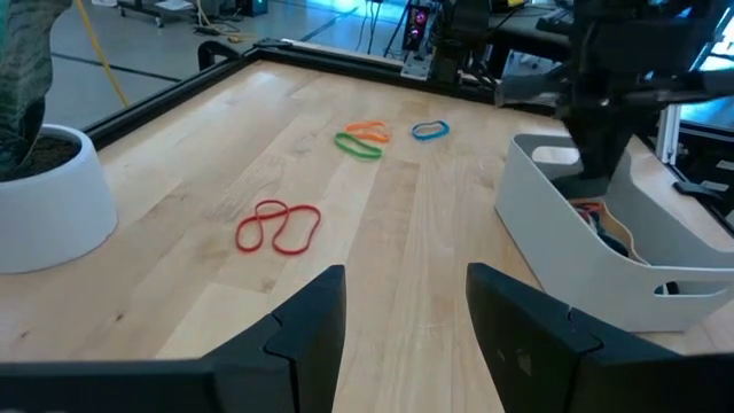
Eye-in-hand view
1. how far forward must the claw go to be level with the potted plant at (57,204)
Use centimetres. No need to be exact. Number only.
14
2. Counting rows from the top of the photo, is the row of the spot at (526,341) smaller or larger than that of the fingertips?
larger
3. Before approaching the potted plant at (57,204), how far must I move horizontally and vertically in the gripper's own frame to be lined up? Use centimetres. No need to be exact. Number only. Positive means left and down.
[+23, +3]
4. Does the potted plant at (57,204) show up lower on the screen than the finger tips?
no
